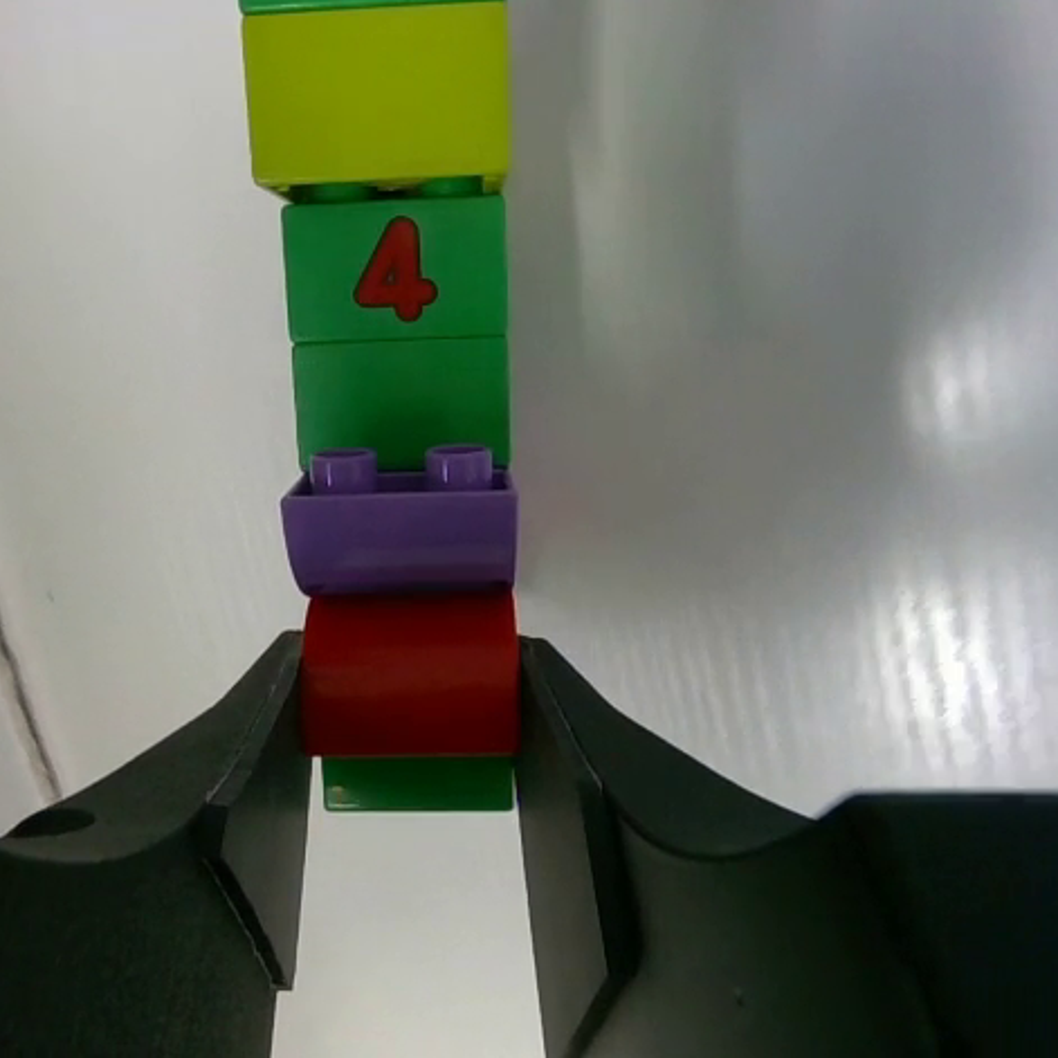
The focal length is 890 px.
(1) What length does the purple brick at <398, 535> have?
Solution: About 32 mm
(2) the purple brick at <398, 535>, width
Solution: About 17 mm
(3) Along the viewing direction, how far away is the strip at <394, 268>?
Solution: About 123 mm
